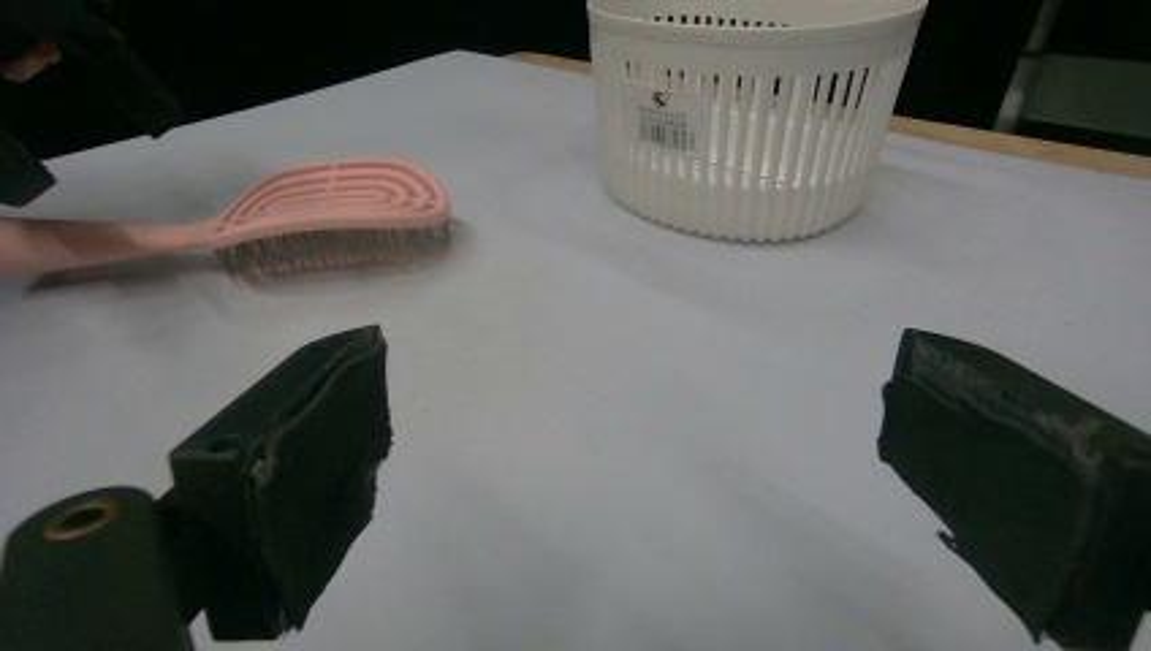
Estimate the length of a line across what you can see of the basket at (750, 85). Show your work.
Physical size ≈ 13.9 cm
Opposite edges: (598, 120), (889, 120)
Size in pixels = 889 − 598 = 291 px
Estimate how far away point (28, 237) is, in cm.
27.7
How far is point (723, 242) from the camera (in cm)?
30.0
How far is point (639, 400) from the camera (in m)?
0.215
